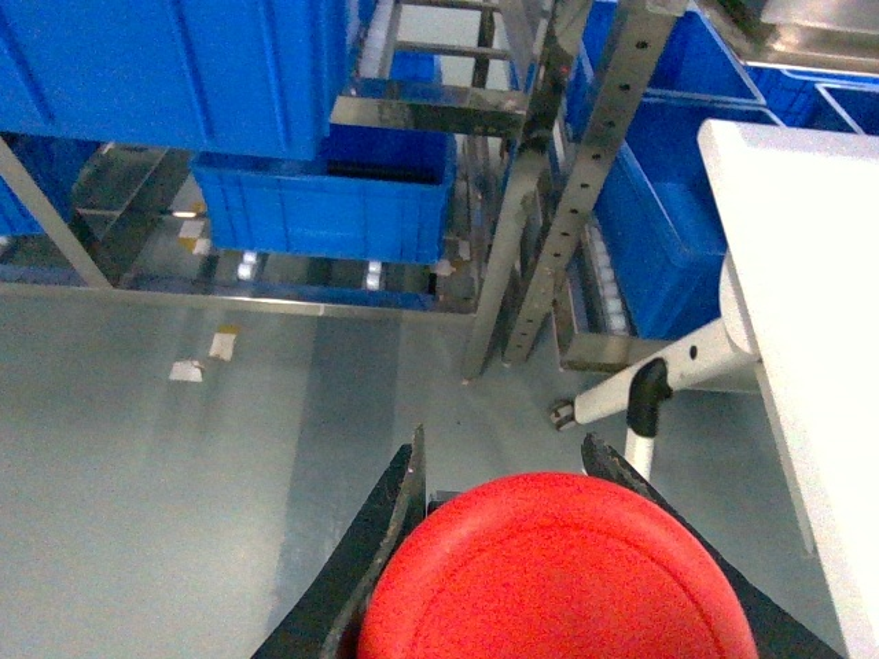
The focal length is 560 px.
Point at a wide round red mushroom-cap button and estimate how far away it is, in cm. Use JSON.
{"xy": [556, 570], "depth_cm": 6.2}
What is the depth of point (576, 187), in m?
0.767
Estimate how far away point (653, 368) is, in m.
0.732
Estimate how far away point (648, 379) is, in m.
0.735
